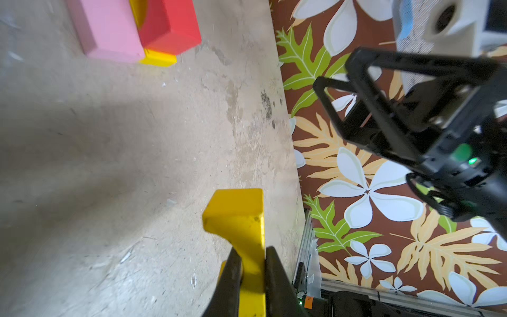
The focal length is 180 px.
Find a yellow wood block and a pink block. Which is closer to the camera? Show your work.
Yellow wood block: pixel (157, 58), depth ~ 13.4 cm
Pink block: pixel (104, 23), depth ~ 10.4 cm
Comparison: 10.4 < 13.4
Closer: pink block
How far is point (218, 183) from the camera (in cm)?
20.3
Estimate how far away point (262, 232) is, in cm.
8.2
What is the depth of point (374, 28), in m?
0.43
